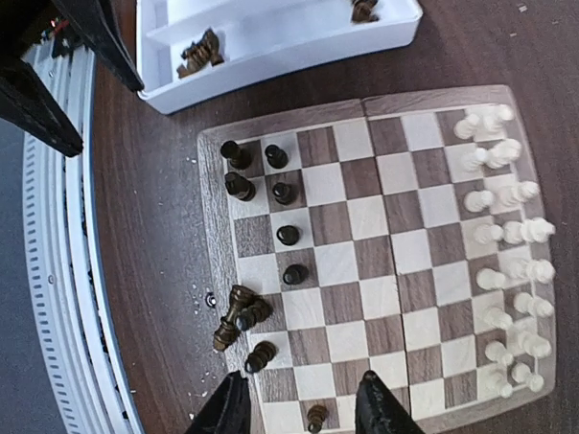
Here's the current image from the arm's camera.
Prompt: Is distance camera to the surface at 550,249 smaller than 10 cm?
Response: no

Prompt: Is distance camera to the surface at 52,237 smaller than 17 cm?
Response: no

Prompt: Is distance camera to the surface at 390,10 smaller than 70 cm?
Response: yes

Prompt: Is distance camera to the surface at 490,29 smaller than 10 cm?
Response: no

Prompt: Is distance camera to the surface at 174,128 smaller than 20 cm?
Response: no

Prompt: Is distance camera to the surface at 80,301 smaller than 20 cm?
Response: no

